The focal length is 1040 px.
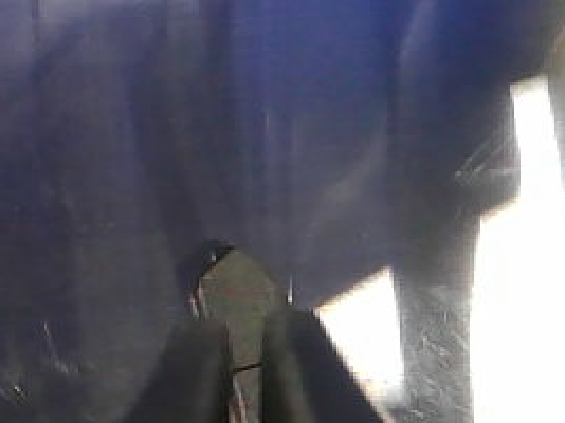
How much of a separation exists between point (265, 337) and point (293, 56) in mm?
390

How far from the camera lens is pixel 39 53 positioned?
46.3 cm

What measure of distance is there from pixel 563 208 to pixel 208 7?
0.625ft

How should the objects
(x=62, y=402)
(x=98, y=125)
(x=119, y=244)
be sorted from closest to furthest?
(x=62, y=402) → (x=119, y=244) → (x=98, y=125)

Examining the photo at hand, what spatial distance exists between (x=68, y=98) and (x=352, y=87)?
0.132m

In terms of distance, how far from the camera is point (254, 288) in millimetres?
401

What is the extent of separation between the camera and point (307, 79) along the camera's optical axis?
485 millimetres

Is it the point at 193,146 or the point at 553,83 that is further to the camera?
the point at 553,83

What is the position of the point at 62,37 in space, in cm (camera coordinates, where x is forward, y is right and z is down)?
(47.2, -10.1, -8.0)

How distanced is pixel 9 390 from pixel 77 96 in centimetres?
14.1

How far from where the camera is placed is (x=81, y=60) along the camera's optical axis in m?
0.466

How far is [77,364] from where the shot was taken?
1.240 feet

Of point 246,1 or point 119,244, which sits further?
point 246,1

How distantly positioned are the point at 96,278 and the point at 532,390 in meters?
0.172

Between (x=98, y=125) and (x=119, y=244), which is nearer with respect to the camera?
(x=119, y=244)

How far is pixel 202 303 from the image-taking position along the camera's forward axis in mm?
396

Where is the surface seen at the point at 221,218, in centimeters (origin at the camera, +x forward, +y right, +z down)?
(42.9, -2.5, 0.3)

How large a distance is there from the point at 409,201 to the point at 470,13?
13.7 centimetres

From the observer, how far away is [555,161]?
0.484 m

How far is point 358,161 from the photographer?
461 mm

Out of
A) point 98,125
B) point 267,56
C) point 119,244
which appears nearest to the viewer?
point 119,244

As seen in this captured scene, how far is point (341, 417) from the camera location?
0.307ft

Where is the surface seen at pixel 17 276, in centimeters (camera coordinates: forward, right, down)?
(39.5, -10.0, 2.4)
